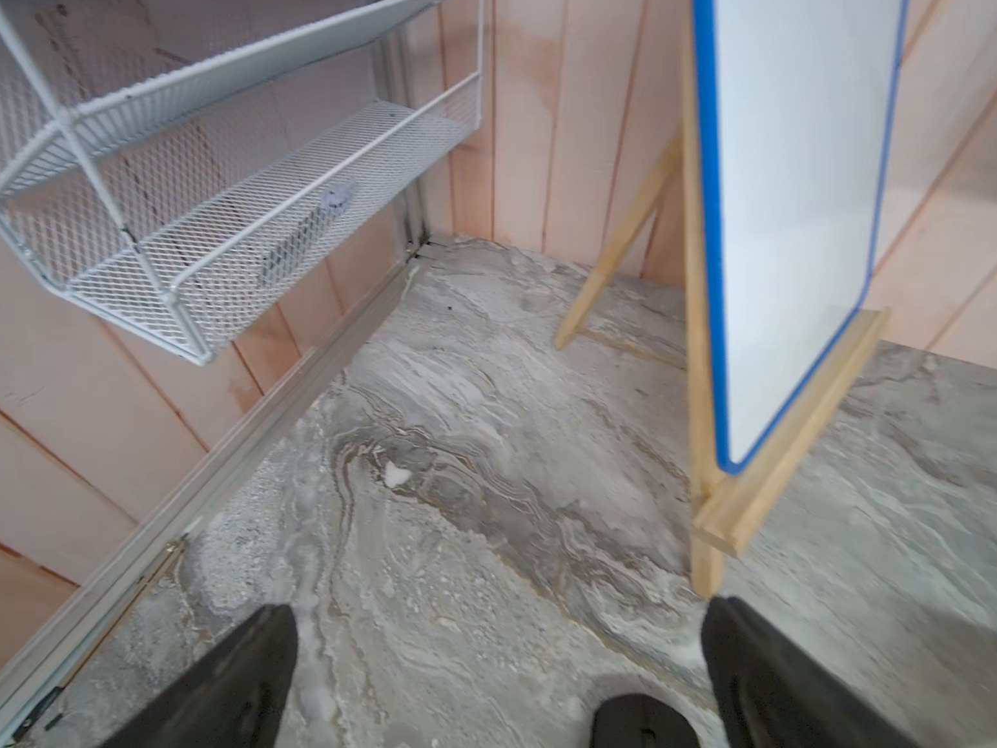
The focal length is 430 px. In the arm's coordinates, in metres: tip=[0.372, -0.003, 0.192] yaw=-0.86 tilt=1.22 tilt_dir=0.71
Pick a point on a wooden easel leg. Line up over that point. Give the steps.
Wooden easel leg: at (590, 294)
Going straight down, the gripper lands at: (500, 726)
Error right in the image ~ 0.071 m
Error up in the image ~ 0.242 m
Image right, in the arm's axes = (cos(yaw), sin(yaw)) = (cos(-0.86), sin(-0.86)) = (0.652, -0.758)
Image up, in the arm's axes = (-sin(yaw), cos(yaw)) = (0.758, 0.652)
Move = error right * image right + error up * image up = 0.071 * (0.652, -0.758) + 0.242 * (0.758, 0.652) = (0.230, 0.104) m
Goal = tip + move = (0.372, -0.003) + (0.230, 0.104) = (0.602, 0.101) m
Distance to move = sqrt(0.230**2 + 0.104**2) = 0.252 m
Lined up to begin with (within 0.02 m)? 0.252 >= 0.02, so no
